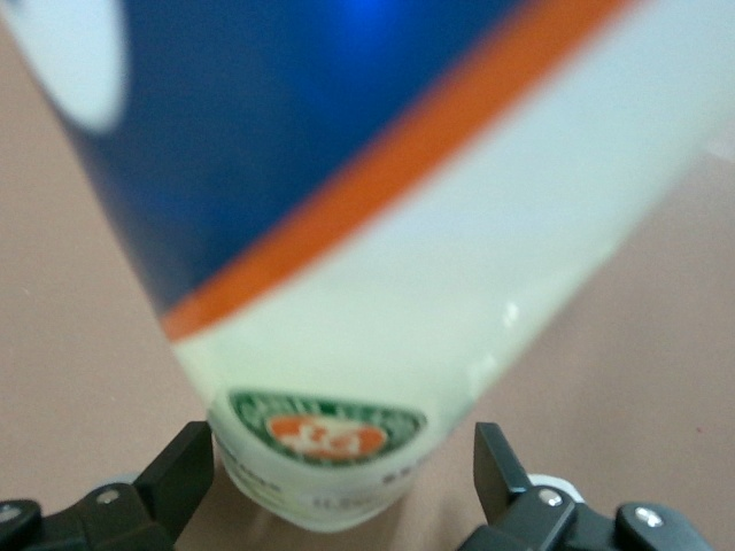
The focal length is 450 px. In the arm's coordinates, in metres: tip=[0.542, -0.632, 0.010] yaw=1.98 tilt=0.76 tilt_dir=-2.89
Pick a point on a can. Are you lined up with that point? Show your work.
Can: pixel (379, 264)
Where the gripper would land, going straight down: (343, 448)
Gap right in the picture ≈ 0.000 m
Gap up in the picture ≈ 0.008 m
Picture right, in the arm's axes = (cos(yaw), sin(yaw)) = (cos(1.98), sin(1.98)) = (-0.398, 0.917)
Picture up, in the arm's axes = (-sin(yaw), cos(yaw)) = (-0.917, -0.398)
Move = gap right × picture right + gap up × picture up = 0.000 × (-0.398, 0.917) + 0.008 × (-0.917, -0.398) = (-0.007, -0.003) m
New position = tip + move = (0.542, -0.632) + (-0.007, -0.003) = (0.535, -0.635) m
Length of the move = √((-0.007)² + (-0.003)²) = 0.008 m
Lined up (within 0.02 m)? 0.008 < 0.02, so yes
